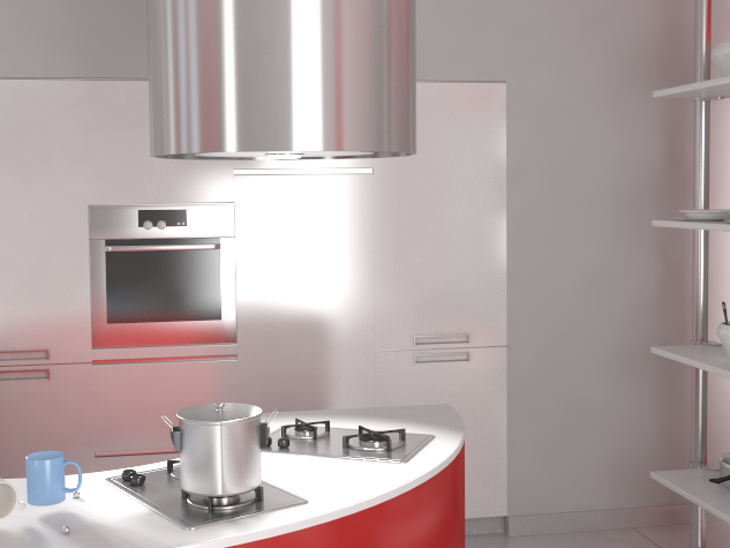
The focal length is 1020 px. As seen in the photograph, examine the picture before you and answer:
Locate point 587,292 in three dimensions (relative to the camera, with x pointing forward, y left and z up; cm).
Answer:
(464, -100, -8)

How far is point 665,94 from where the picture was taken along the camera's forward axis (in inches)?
155

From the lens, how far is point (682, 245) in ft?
15.4

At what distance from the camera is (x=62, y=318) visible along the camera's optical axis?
13.8 feet

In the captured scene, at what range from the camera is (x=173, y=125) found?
2.26 m

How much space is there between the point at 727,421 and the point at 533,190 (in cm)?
144

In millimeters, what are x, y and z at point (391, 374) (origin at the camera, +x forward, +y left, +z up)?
(4489, -116, -438)

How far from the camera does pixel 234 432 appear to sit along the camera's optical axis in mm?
2180

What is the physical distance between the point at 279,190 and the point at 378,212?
1.45 ft

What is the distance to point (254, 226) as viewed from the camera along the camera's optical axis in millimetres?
4322

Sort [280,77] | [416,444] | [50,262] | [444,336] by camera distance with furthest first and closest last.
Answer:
[444,336] → [50,262] → [416,444] → [280,77]

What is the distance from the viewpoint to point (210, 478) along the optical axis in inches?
85.7

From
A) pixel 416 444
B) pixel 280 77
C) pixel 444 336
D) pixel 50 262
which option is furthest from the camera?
pixel 444 336

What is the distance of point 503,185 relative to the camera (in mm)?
4520

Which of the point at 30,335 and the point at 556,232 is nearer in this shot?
the point at 30,335

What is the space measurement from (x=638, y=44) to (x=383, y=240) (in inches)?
57.4

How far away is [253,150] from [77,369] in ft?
7.73

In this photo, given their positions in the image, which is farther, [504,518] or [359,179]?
[504,518]

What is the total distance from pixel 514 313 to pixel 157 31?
265 centimetres

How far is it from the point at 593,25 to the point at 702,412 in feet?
5.71

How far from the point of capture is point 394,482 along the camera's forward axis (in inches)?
95.1

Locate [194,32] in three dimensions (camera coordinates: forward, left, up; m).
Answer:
(2.20, 0.37, 0.52)
